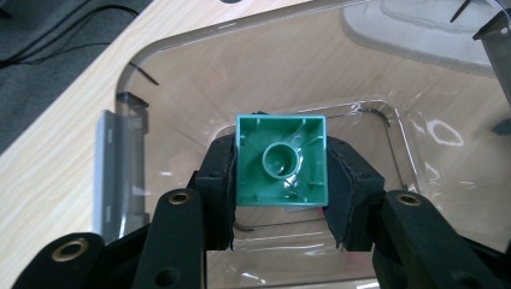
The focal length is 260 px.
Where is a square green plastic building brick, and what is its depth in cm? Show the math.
Location: (263, 189)
Edges: (282, 116), (282, 205)
Size in the image = 205 - 116 = 89 px
Real size ≈ 3.2 cm
Distance = focal length × real size / size in the image = 260 × 3.2 / 89 = 9.3 cm
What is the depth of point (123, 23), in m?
1.218
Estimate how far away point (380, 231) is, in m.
0.073
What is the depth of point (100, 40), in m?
1.216
